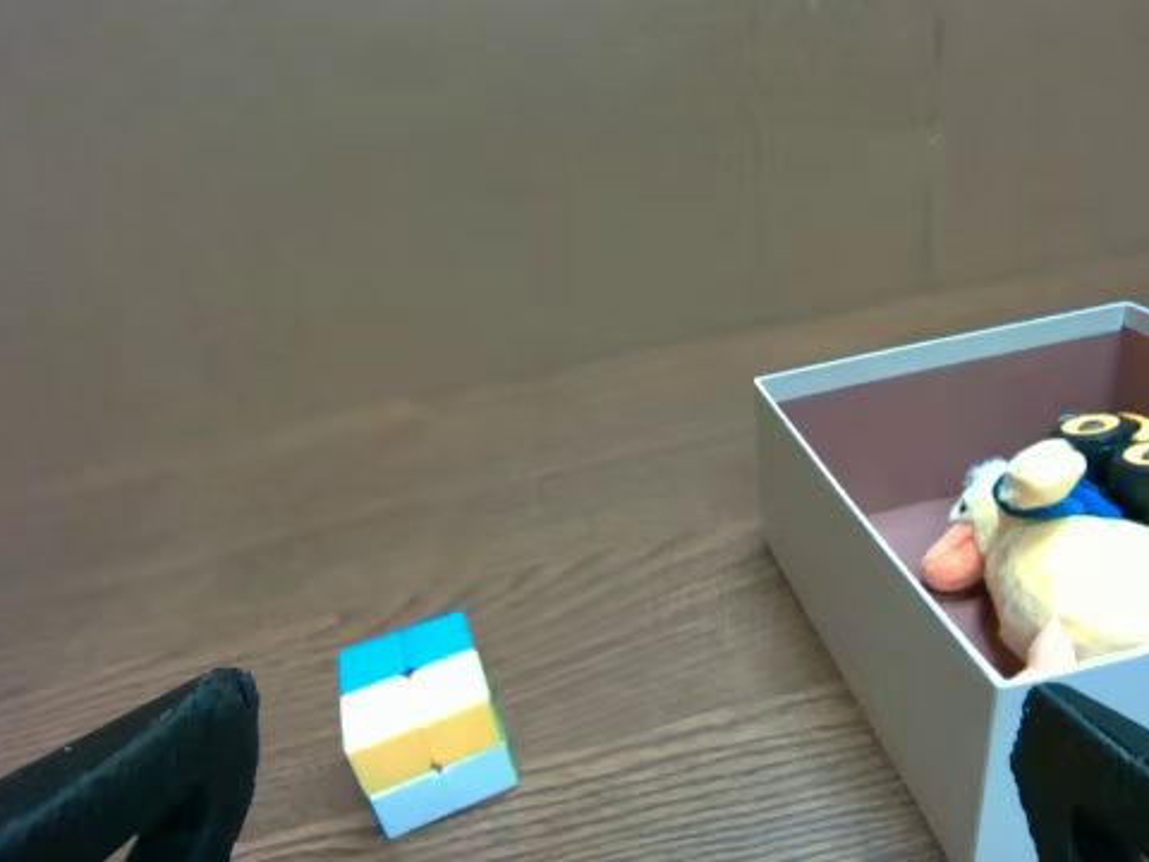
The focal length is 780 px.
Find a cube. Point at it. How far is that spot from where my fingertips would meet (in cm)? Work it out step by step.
Where the fingertips would meet: pixel (635, 709), depth ~ 9.5 cm
Cube: pixel (424, 738), depth ~ 25.9 cm
Ahead = object depth - fingertip depth = 25.9 - 9.5 = 16.4 cm
Right of the fingertips ~ -7.2 cm
Down from the fingertips ~ 6.8 cm
Total distance = sqrt(ahead**2 + right**2 + down**2) = sqrt(16.4**2 + (-7.2)**2 + 6.8**2) = 19.2 cm
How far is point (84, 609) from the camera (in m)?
0.423
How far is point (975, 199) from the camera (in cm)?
62.9
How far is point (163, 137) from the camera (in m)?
0.494
